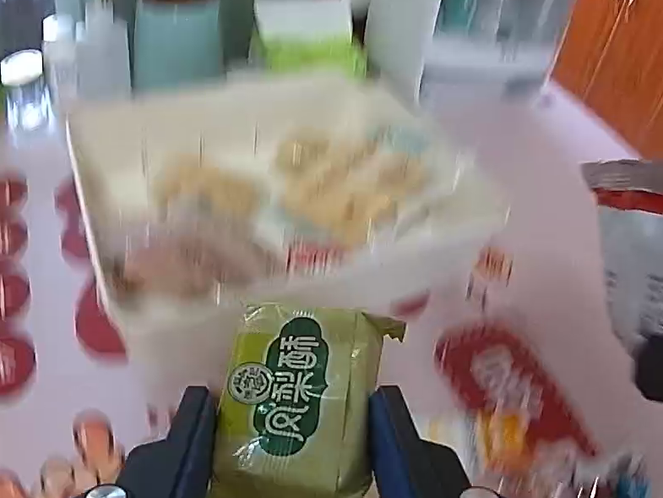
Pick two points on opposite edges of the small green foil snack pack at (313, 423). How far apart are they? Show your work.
Real span ≈ 3.5 cm
Edges: (219, 411), (365, 430)
Span in pixels = sqrt((365 - 219)^2 + (430 - 411)^2) = 147 px
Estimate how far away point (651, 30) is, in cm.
146.9
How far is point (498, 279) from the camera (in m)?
0.450
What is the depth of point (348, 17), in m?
0.600
